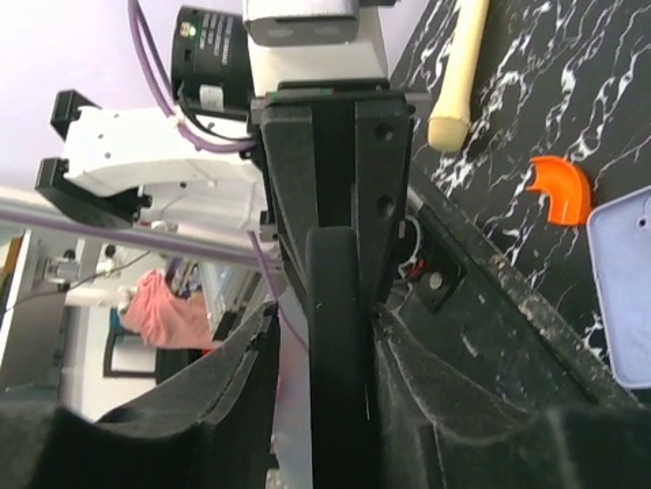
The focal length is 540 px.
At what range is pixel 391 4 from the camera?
0.188 metres

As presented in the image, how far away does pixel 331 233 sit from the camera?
13.2 centimetres

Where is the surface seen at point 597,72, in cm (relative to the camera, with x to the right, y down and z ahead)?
(25.4, -16.0, 49.3)

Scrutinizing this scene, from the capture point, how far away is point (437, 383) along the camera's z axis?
3.41 inches

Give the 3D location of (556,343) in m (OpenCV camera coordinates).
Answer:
(0.210, 0.090, 0.484)

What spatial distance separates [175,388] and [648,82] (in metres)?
0.495

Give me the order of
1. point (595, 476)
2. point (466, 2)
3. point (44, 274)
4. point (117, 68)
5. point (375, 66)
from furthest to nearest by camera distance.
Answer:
1. point (44, 274)
2. point (117, 68)
3. point (466, 2)
4. point (375, 66)
5. point (595, 476)

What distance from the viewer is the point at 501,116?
23.30 inches

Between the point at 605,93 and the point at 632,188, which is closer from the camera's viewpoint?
the point at 632,188

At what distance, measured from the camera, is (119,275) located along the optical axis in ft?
4.940

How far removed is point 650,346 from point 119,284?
142.1cm

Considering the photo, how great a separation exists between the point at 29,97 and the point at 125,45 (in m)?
0.151

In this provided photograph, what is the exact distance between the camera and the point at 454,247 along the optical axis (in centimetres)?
62.2

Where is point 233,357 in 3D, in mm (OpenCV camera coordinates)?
(-17, 21, 99)

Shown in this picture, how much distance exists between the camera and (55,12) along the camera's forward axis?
2.227 feet

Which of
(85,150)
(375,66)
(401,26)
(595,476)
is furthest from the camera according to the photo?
(401,26)

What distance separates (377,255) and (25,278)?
0.901m

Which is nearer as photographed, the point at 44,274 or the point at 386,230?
the point at 386,230

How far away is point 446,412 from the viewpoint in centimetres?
7.2

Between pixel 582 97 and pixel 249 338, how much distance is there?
0.497m

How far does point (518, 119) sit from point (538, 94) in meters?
0.032

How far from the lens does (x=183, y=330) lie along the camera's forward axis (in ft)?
5.014
